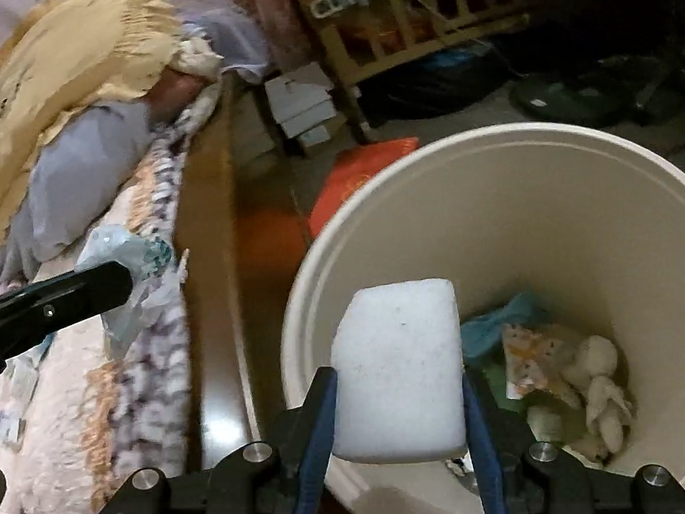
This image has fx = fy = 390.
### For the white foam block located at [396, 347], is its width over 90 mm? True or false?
false

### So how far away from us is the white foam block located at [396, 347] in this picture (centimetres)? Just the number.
12.0

